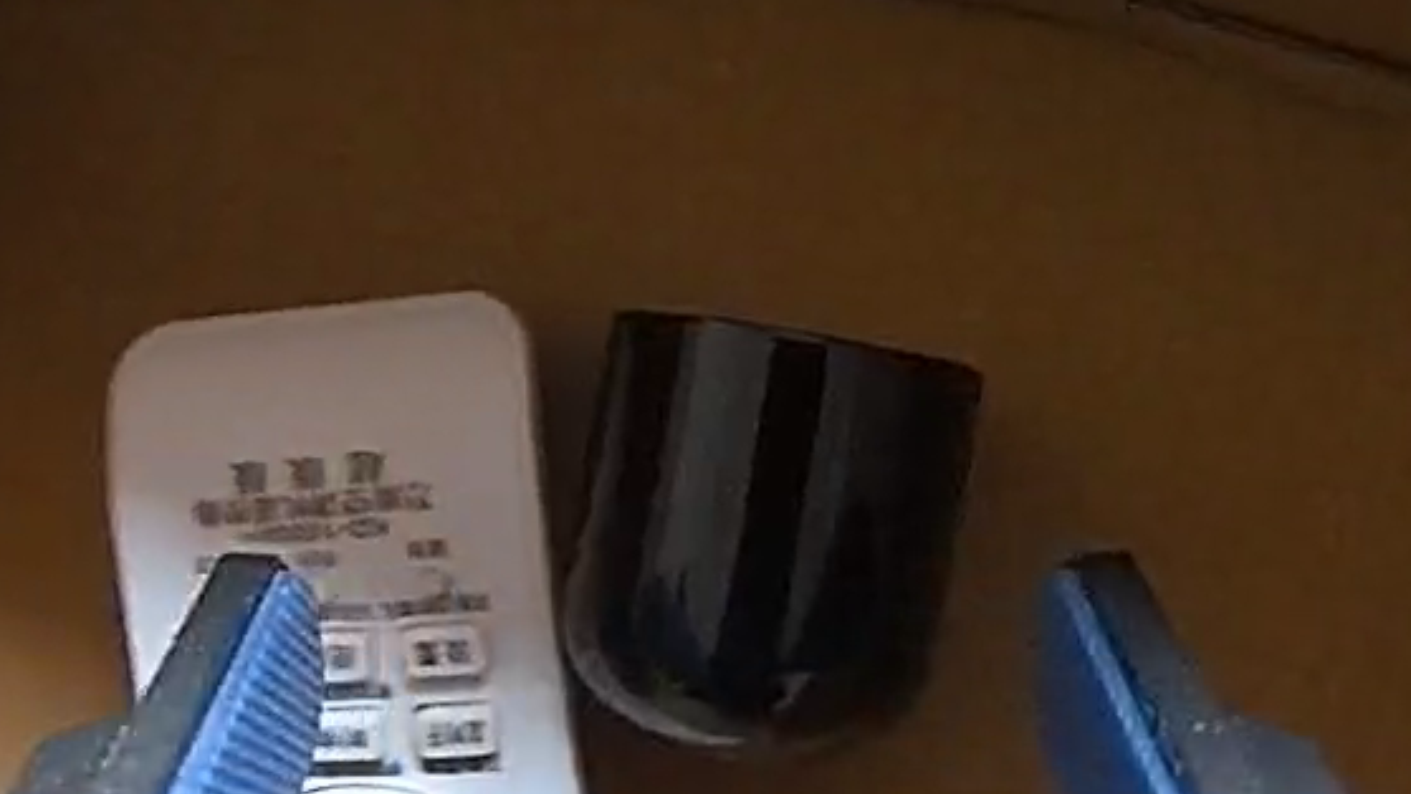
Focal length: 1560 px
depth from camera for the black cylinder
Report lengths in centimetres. Roughly 13.9 centimeters from the viewpoint.
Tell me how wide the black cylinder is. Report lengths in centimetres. Something like 3.5 centimeters.
